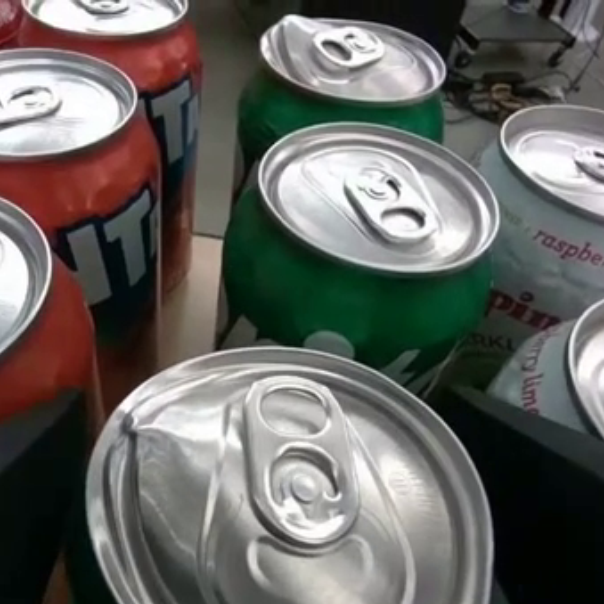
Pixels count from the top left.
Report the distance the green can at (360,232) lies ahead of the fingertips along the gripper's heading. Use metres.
0.022 m.

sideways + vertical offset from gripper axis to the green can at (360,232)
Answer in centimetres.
1.8 cm to the right, 3.0 cm up.

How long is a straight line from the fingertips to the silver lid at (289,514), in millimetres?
43 mm.

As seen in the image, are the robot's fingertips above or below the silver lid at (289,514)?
Above.

